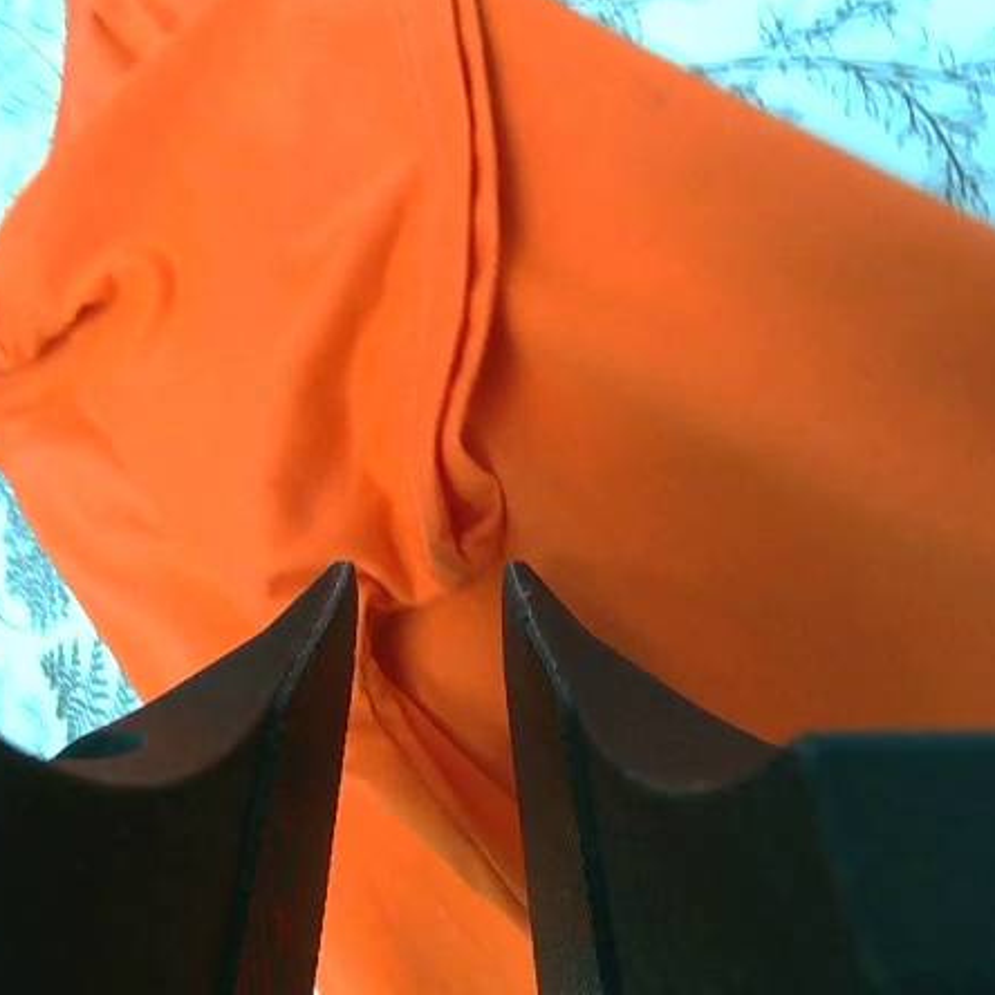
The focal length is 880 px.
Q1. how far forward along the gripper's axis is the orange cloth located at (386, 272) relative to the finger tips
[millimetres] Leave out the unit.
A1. 68

